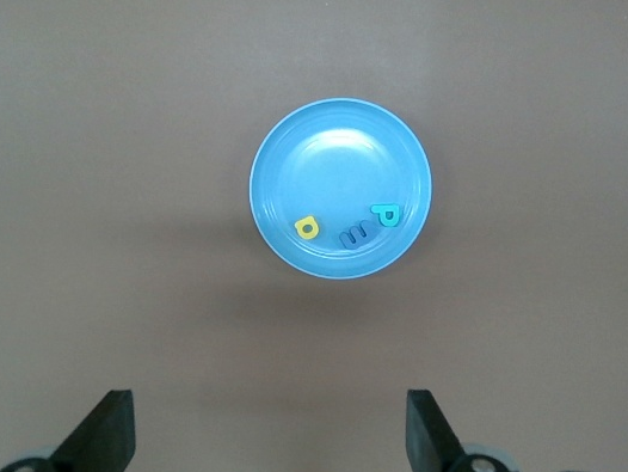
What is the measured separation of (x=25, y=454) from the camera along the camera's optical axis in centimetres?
59.5

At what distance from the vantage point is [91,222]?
1.744ft

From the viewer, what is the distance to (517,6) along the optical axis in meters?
0.486

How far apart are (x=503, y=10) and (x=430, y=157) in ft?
0.557

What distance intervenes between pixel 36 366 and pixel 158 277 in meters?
0.200

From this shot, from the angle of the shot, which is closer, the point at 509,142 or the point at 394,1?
the point at 394,1

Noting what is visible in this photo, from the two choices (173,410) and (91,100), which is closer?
(91,100)

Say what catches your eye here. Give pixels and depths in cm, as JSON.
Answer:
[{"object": "blue plate", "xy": [321, 148], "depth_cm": 51.2}]

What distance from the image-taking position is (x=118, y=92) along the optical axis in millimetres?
500

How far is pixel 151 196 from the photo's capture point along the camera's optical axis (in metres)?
0.526

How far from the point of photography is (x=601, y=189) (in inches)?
20.81

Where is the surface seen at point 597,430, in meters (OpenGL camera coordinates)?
(0.357, -0.245, -0.595)

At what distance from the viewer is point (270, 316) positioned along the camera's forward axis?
55.8cm

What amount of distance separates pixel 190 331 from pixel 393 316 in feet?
0.808

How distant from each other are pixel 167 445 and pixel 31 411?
0.588ft

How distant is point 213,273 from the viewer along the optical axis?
0.546 metres

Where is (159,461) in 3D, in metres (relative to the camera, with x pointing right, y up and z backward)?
(-0.202, -0.294, -0.601)

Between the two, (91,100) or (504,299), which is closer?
(91,100)
